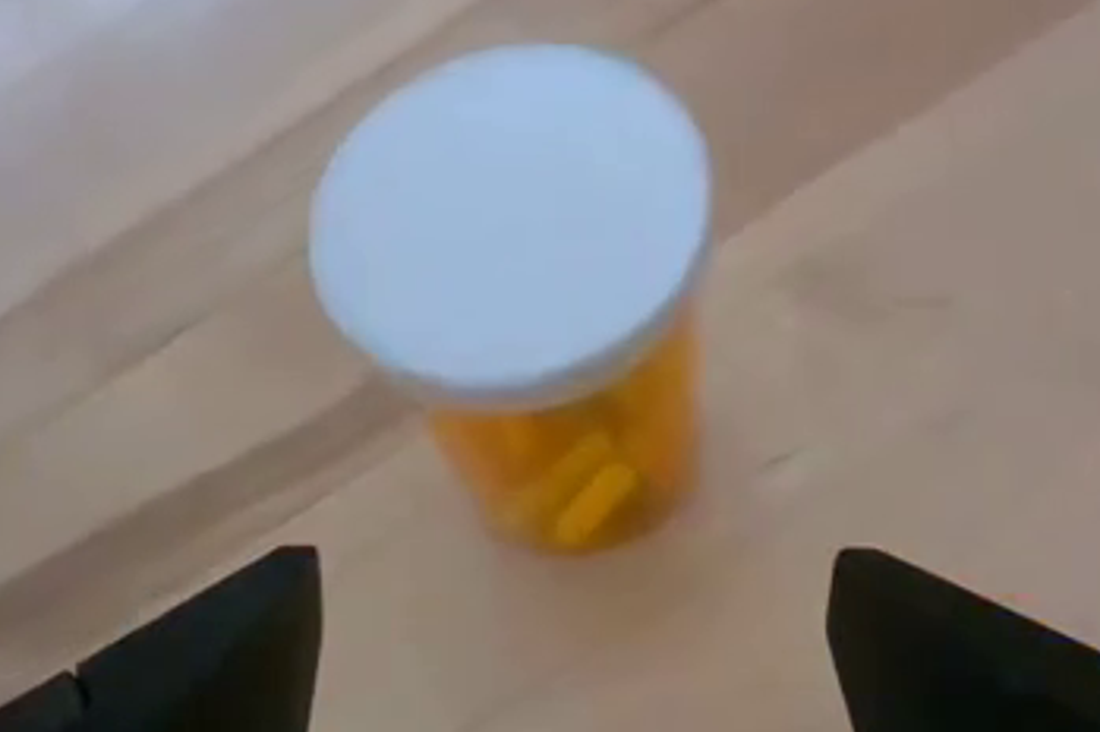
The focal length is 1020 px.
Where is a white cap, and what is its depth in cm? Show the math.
Pixel: (509, 228)
Edge pixels: (313, 227), (707, 227)
Apparent size = 707 − 313 = 394 px
Actual size ≈ 4.2 cm
Depth = focal length × actual size ÷ apparent size = 1020 × 4.2 ÷ 394 = 10.9 cm
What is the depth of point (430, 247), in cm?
10.9
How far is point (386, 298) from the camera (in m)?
0.107
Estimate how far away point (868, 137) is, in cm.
17.7
